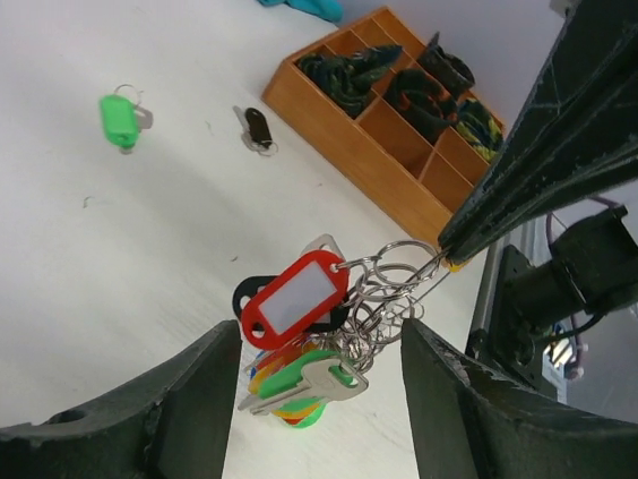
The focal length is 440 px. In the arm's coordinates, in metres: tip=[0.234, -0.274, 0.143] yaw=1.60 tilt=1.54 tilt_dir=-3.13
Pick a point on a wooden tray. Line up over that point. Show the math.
Wooden tray: at (417, 180)
Where the gripper would land: (260, 379)
Gap right in the picture ≈ 0.162 m
Gap up in the picture ≈ 0.258 m
Picture right, in the arm's axes = (cos(yaw), sin(yaw)) = (cos(1.60), sin(1.60)) = (-0.029, 1.000)
Picture up, in the arm's axes = (-sin(yaw), cos(yaw)) = (-1.000, -0.029)
Move = gap right * picture right + gap up * picture up = 0.162 * (-0.029, 1.000) + 0.258 * (-1.000, -0.029) = (-0.263, 0.155) m
New position = tip + move = (0.234, -0.274) + (-0.263, 0.155) = (-0.029, -0.119) m
Length of the move = sqrt((-0.263)^2 + 0.155^2) = 0.305 m
Lined up to begin with (within 0.02 m)? 0.305 >= 0.02, so no
